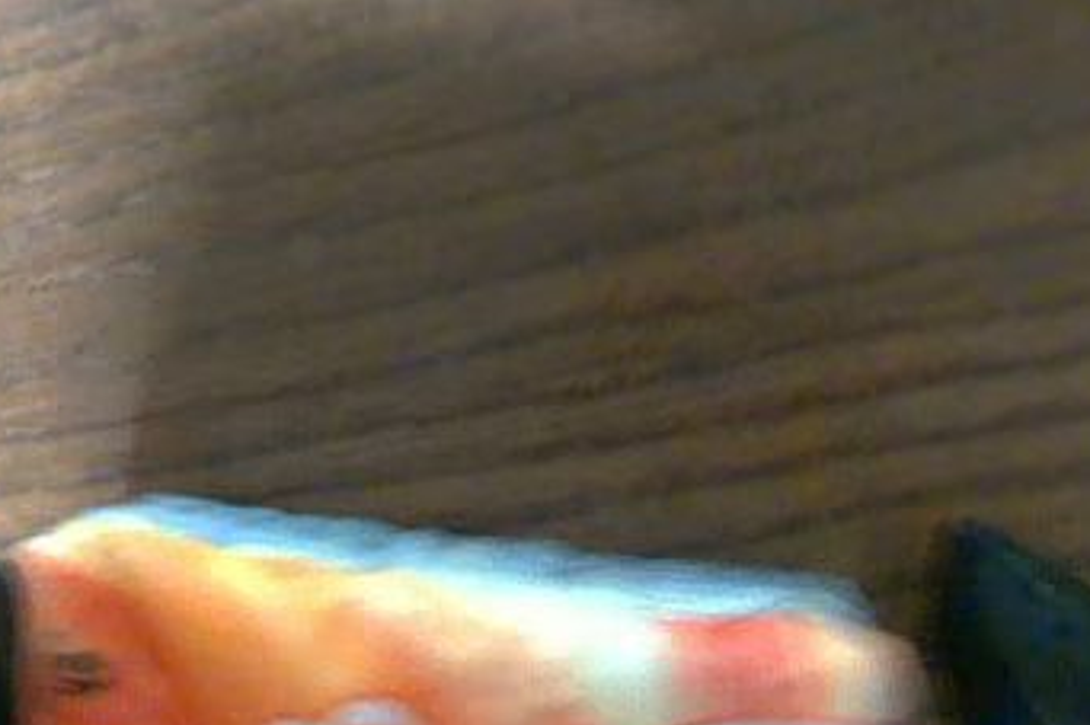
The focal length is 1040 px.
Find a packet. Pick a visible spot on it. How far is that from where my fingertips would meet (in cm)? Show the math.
Where the fingertips would meet: at (455, 641), depth ~ 9.5 cm
Packet: at (314, 678), depth ~ 7.9 cm
Forward = object depth - fingertip depth = 7.9 - 9.5 = -1.6 cm
Right of the fingertips ~ -1.1 cm
Down from the fingertips ~ -0.3 cm
Distance = sqrt(forward**2 + right**2 + down**2) = sqrt((-1.6)**2 + (-1.1)**2 + (-0.3)**2) = 2.0 cm
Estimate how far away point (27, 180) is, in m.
0.120
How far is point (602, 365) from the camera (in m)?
0.105
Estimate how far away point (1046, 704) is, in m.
0.079
